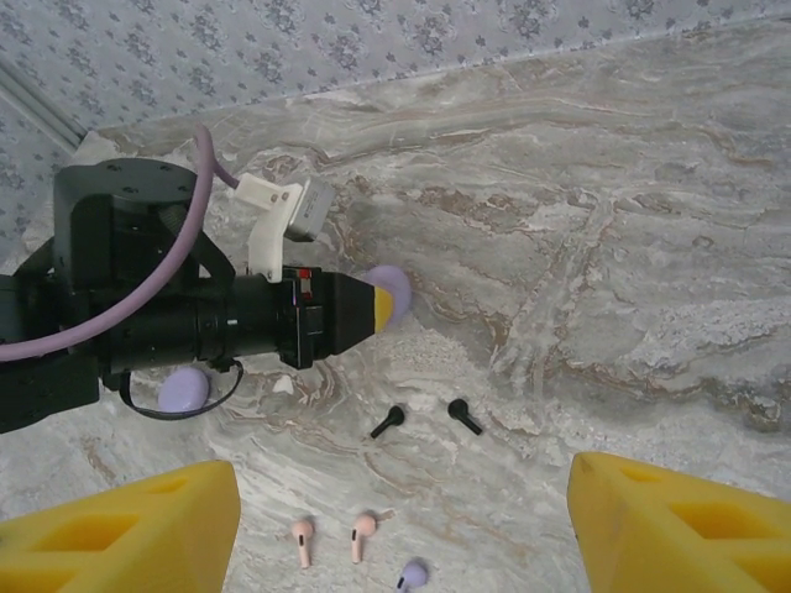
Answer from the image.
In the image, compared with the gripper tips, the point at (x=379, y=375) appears higher.
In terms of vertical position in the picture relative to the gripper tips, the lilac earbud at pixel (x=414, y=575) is further down.
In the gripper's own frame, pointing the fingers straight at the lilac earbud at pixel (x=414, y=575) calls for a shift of 10 mm right and 245 mm down.
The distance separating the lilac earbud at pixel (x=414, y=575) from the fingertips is 284 mm.
